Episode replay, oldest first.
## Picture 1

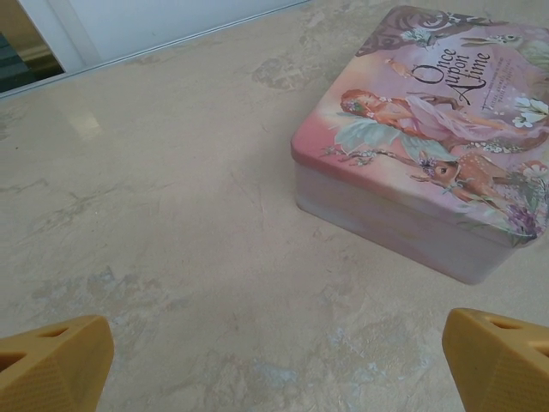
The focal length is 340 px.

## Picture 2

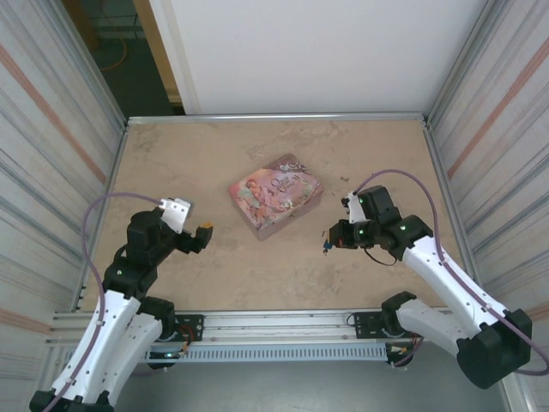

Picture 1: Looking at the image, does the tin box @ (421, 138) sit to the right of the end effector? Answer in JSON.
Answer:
{"value": true}
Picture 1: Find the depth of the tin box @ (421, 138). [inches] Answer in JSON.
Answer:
{"value_in": 9.9}
